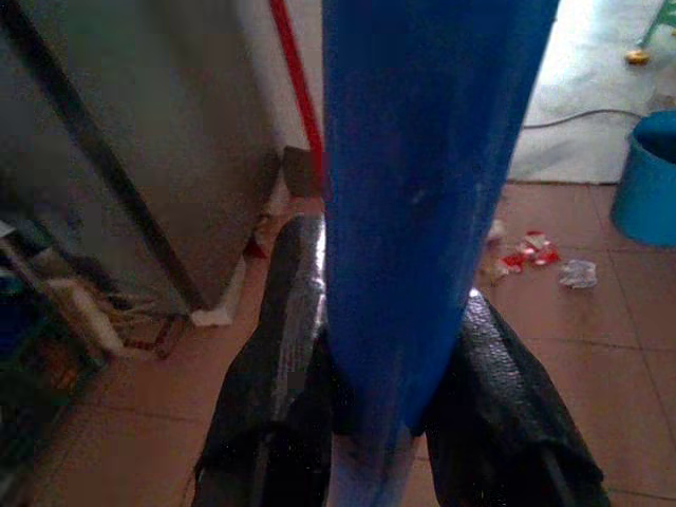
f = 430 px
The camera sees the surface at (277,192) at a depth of 129.3 cm.
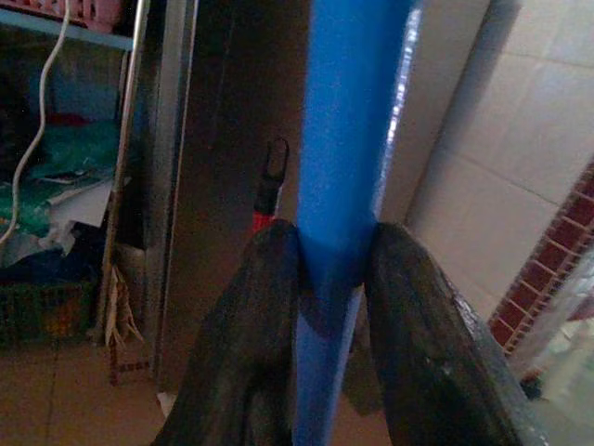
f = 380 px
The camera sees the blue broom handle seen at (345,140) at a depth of 7.4 cm.
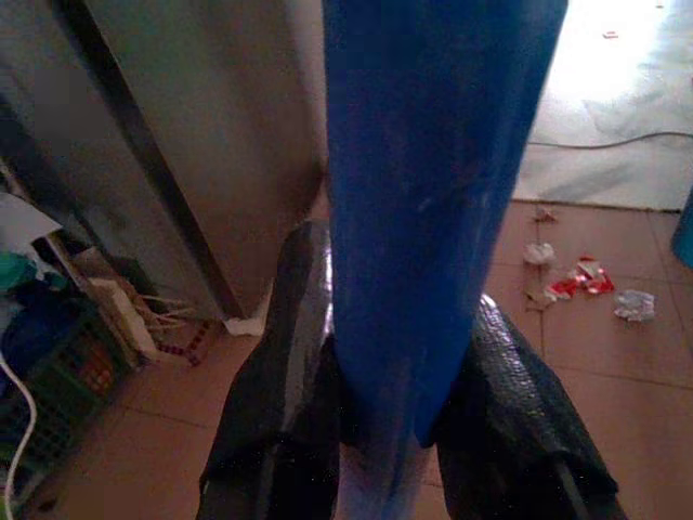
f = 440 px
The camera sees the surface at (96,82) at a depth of 61.1 cm.
